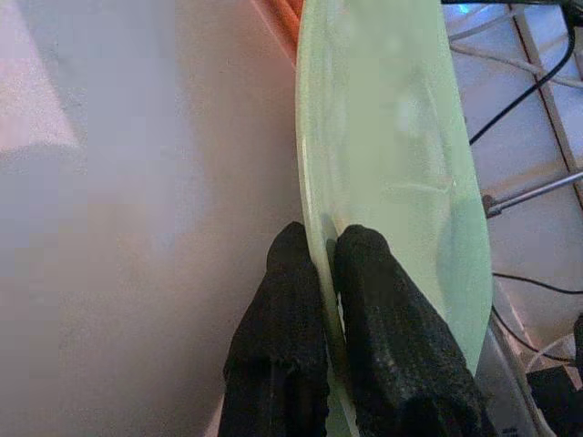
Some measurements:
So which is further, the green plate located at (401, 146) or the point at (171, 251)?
Looks like the green plate located at (401, 146).
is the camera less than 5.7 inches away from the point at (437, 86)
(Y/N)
N
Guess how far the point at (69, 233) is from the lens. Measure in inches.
It's about 3.0 inches away.
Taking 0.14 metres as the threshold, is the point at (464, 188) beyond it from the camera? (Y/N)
Y
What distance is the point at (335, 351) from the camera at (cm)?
I'd estimate 7.6 centimetres.
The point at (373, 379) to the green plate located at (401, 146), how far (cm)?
Around 13.6 centimetres, point to point.
